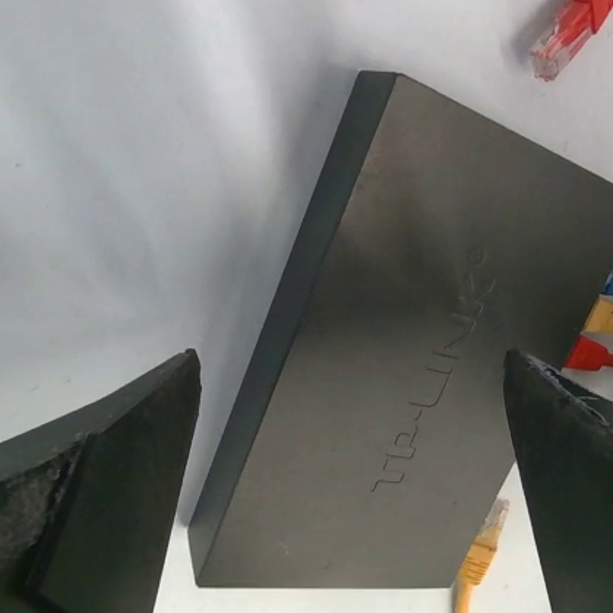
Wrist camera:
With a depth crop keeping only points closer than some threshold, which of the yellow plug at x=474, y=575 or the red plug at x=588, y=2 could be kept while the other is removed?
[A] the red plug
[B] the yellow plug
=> A
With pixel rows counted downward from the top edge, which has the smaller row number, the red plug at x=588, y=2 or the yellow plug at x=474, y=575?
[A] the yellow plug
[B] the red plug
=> B
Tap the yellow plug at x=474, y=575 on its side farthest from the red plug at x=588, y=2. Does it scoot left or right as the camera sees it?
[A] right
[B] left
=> A
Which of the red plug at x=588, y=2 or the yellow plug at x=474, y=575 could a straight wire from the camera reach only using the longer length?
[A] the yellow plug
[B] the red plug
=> A
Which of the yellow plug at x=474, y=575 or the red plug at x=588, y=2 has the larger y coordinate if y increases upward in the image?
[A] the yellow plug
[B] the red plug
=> B
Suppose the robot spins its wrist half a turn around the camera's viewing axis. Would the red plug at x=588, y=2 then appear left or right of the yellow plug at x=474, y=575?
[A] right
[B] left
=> B
